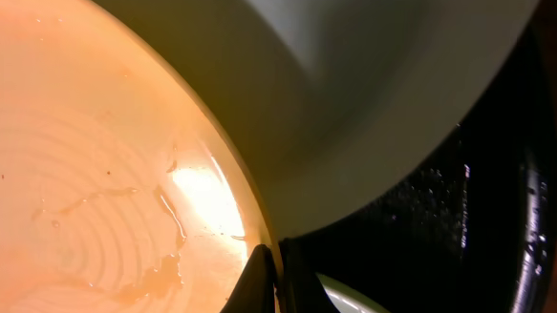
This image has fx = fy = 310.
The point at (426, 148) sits 10.6 cm from the camera.
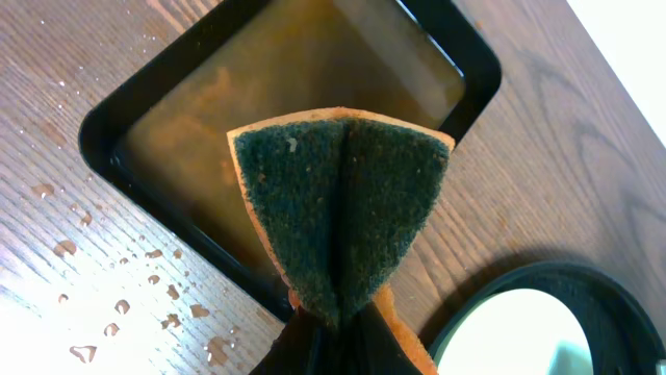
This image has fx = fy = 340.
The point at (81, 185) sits 21.4 cm from the camera.
